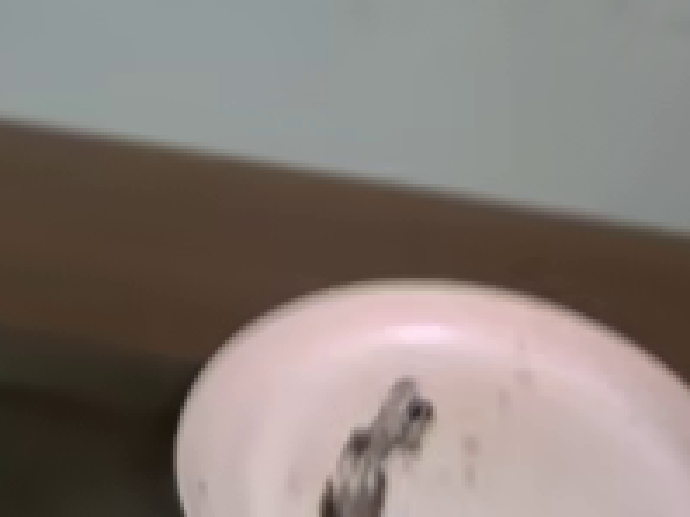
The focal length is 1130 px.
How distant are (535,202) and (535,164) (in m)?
0.023

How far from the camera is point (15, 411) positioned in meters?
0.411

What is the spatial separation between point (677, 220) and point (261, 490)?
13.83 inches

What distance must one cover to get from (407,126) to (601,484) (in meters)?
0.285

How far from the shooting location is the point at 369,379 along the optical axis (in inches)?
16.43

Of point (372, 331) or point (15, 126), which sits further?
point (15, 126)

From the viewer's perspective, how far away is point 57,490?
0.375m

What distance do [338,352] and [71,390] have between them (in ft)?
0.335

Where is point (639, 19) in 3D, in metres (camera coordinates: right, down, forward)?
(0.152, -0.124, 0.584)

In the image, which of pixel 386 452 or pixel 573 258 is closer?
pixel 386 452

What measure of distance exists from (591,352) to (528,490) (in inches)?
2.62

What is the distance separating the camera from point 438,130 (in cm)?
62.5

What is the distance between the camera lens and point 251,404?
0.391 m

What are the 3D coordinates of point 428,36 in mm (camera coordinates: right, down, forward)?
(44, -119, 603)

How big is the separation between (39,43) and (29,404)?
28.4cm

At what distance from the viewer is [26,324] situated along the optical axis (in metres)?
0.470

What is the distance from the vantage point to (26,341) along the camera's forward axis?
432 mm

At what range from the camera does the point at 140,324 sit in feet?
1.577

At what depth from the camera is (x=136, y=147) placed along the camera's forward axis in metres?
0.650

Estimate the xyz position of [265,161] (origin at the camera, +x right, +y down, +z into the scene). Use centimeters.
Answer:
(-4.6, -5.6, 64.8)
